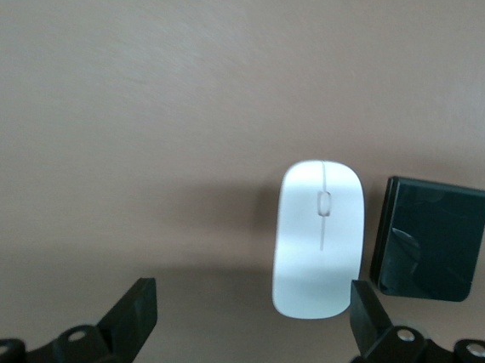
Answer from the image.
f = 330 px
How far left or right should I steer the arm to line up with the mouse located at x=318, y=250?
1.5 inches right
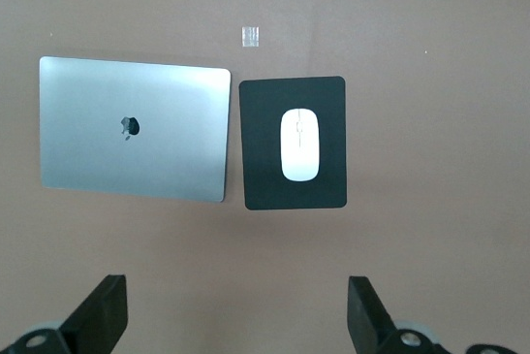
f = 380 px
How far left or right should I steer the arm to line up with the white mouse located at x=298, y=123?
2.7 inches right
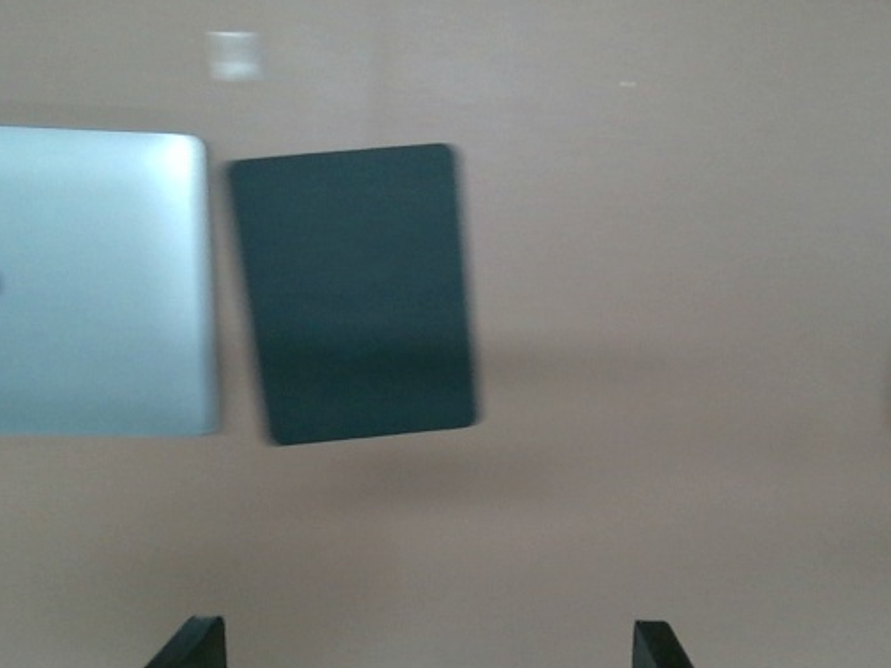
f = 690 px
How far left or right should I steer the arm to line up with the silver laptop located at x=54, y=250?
10.8 inches left
